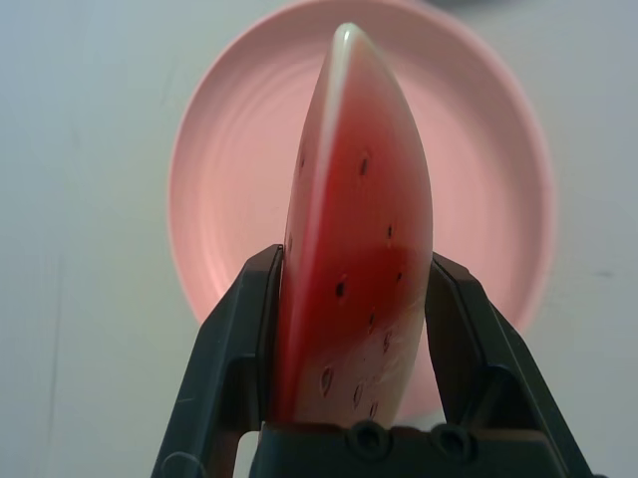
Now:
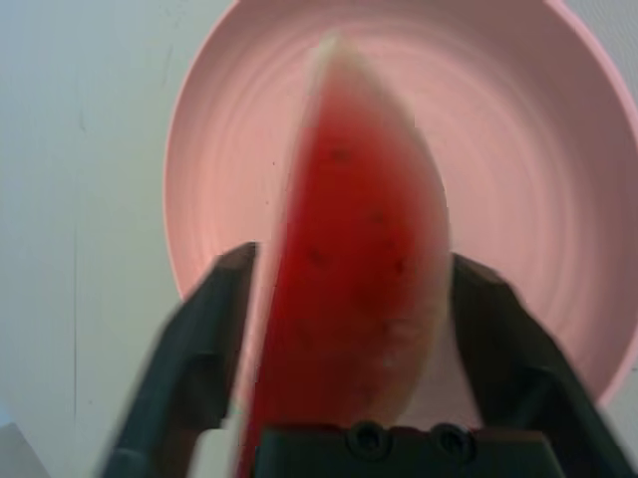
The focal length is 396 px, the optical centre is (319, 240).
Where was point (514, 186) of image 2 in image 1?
[458, 176]
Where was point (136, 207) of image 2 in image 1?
[129, 215]
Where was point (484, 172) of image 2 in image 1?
[436, 167]
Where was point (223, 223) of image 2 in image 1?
[220, 221]
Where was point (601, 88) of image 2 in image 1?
[511, 104]
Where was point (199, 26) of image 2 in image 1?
[199, 56]
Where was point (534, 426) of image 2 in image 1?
on the gripper
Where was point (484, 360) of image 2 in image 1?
on the gripper
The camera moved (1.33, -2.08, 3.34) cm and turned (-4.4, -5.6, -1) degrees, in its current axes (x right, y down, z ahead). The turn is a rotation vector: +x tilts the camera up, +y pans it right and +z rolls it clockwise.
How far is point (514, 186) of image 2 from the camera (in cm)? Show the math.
Match in image 1: (458, 176)
Lens distortion: small
With the camera's turn undone = (458, 176) rotated by (4.4, 5.6, 1) degrees = (507, 144)
Parallax in y = 144 - 186 = -42 px
Pixels from centre = 144 - 240 = -96 px
Depth = (focal length * move down - pixels from centre * move ahead) / parallax = (396 * (-2.08) - (-96) * 3.34) / (-42) = (-823.68 - (-320.64)) / (-42) = -503.04 / (-42) = 12.0 cm
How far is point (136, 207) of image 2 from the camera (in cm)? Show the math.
Match in image 1: (129, 215)
Lens distortion: small
With the camera's turn undone = (129, 215) rotated by (4.4, 5.6, 1) degrees = (174, 183)
Parallax in x = 174 - 136 = 38 px
Pixels from centre = 174 - 319 = -145 px
Depth = (focal length * move right - pixels from centre * move ahead) / parallax = (396 * 1.33 - (-145) * 3.34) / 38 = (526.68 - (-484.3)) / 38 = 1010.98 / 38 = 26.6 cm
